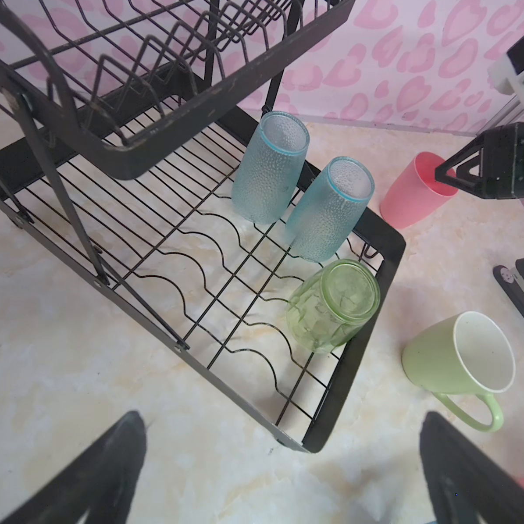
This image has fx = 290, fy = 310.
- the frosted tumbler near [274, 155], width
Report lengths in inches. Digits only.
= 2.6
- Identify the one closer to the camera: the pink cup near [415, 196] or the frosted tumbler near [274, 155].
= frosted tumbler
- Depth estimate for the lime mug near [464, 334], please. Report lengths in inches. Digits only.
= 14.5
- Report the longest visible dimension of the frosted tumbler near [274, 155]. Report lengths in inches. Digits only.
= 5.1
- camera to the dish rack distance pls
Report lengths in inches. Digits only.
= 4.7
